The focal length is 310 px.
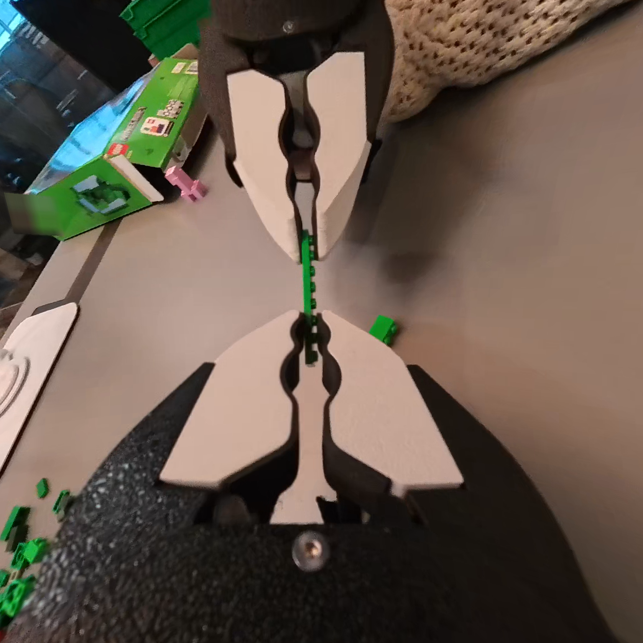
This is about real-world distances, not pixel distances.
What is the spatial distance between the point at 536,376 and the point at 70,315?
0.472 m

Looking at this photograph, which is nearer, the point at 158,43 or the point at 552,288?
the point at 552,288

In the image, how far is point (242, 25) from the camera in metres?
0.147

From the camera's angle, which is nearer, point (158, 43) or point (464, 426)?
point (464, 426)

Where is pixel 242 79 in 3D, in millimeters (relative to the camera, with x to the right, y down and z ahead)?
(-38, -112, 148)

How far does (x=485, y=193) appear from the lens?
20.0 centimetres

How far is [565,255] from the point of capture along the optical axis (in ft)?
0.528

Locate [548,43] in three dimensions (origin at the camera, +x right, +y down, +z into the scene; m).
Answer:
(0.152, -0.185, 0.225)

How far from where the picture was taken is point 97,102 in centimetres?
289.5

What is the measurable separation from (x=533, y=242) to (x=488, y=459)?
14.6cm

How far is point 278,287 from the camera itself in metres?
0.240

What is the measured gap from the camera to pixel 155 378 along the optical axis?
9.87 inches

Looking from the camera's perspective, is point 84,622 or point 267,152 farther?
point 267,152

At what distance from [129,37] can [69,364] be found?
145.9 cm

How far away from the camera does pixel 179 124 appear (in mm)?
398

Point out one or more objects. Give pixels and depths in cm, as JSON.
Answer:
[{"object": "counter", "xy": [497, 286], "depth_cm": 16.8}, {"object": "green strip", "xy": [309, 298], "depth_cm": 13.6}, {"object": "table", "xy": [497, 326], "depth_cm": 15.8}]

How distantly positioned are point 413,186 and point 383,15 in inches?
3.90

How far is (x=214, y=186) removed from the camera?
0.371m
